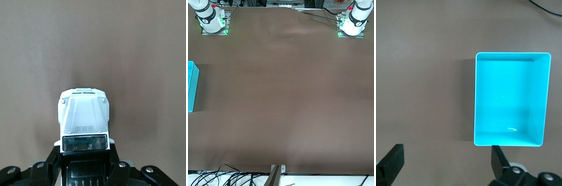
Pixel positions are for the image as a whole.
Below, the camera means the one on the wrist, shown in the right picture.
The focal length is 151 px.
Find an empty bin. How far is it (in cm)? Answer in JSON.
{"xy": [510, 99], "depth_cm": 59.8}
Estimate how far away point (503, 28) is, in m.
0.561
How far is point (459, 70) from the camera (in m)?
0.587
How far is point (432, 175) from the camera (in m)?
0.650
